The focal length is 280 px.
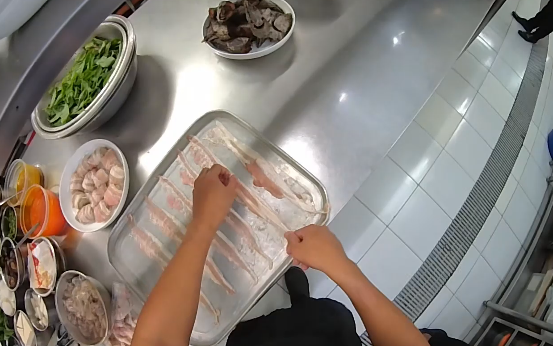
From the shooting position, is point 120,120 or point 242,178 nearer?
point 242,178

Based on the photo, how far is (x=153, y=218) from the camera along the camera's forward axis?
1.871 ft

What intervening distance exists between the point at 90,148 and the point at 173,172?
0.850 ft

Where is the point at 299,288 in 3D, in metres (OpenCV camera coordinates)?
(0.110, 0.539, 1.204)

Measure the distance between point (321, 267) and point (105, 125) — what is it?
2.174ft

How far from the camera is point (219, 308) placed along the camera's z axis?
0.52m

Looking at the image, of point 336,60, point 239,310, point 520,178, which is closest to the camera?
point 239,310

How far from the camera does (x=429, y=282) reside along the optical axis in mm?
1291

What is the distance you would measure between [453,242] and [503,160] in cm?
67.1

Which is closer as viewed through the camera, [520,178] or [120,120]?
[120,120]

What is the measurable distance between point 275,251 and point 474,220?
1428 millimetres

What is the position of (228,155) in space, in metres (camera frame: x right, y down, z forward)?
(-0.104, -0.040, 0.596)

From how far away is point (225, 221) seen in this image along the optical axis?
56.3cm

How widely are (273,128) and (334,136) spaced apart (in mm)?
138

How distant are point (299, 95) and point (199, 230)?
384 millimetres

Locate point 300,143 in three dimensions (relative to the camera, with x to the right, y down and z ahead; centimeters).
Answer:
(5.2, -6.5, 60.5)

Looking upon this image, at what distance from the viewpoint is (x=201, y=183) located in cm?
49.7

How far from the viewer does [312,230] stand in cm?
47.6

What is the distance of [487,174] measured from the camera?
4.433 ft

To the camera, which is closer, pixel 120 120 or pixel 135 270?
pixel 135 270

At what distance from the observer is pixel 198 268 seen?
0.39 m

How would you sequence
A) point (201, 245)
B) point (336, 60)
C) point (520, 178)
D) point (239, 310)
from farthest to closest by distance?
point (520, 178)
point (336, 60)
point (239, 310)
point (201, 245)

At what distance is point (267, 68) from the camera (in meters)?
0.65
